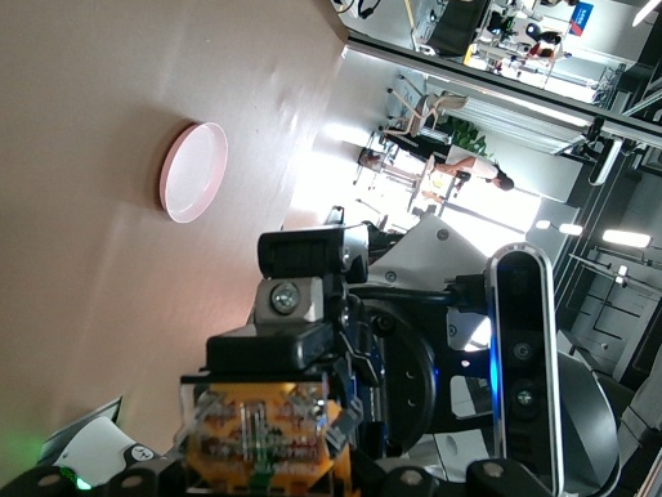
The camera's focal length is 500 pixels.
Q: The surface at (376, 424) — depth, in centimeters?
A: ~17.8 cm
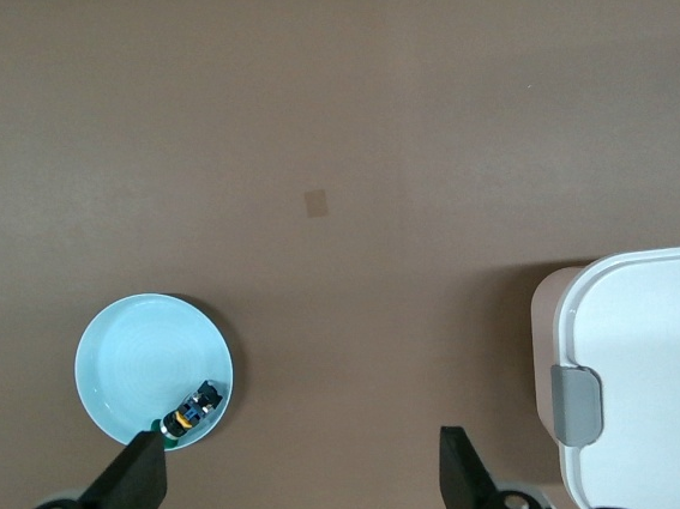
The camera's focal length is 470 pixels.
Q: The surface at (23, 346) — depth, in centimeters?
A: ~54.9 cm
